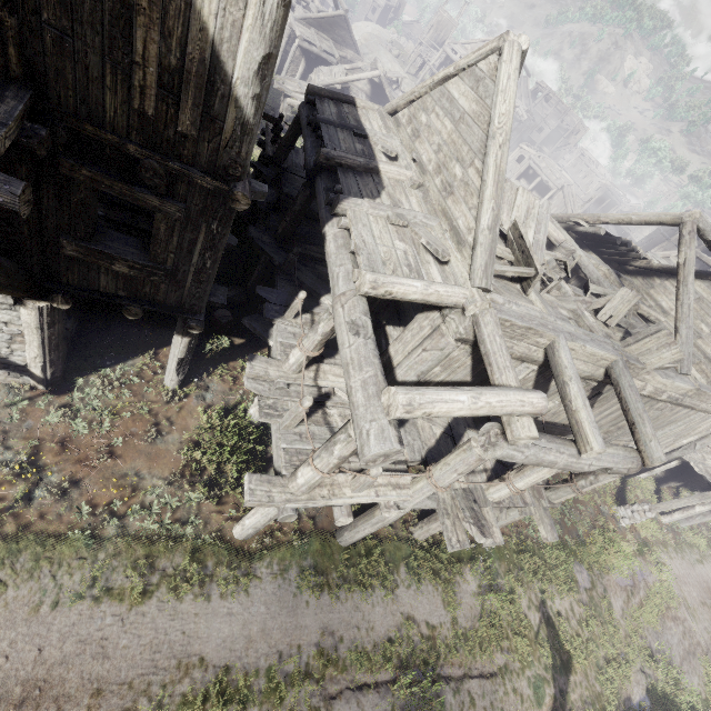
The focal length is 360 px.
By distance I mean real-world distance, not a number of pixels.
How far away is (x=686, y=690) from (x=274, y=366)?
16.2 metres

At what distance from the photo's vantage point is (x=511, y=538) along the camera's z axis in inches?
443

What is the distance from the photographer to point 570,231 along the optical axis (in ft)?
54.7

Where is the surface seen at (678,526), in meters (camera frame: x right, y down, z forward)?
(16.60, 8.77, 18.28)

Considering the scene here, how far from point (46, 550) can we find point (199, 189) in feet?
21.0

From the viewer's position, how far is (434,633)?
8250mm

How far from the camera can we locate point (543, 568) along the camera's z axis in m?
11.2

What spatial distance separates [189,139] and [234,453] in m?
6.08

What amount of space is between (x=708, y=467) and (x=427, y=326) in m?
20.2

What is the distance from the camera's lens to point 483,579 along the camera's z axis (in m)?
9.70

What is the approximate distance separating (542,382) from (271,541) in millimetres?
7290

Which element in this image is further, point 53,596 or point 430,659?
point 430,659

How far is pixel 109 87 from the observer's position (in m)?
3.71

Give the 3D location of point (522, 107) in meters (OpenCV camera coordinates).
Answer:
(22.55, -33.48, 47.94)

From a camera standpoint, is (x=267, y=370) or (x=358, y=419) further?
(x=267, y=370)

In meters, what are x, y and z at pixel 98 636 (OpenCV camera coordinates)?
(-4.00, 4.37, 5.54)

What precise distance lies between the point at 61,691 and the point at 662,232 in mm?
52654

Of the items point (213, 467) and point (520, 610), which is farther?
point (520, 610)

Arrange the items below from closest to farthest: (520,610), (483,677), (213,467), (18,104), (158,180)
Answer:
1. (18,104)
2. (158,180)
3. (213,467)
4. (483,677)
5. (520,610)

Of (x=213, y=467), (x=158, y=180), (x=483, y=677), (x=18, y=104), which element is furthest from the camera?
(x=483, y=677)

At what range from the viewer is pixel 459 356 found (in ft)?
24.2

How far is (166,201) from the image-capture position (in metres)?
4.73

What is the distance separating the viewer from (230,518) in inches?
298
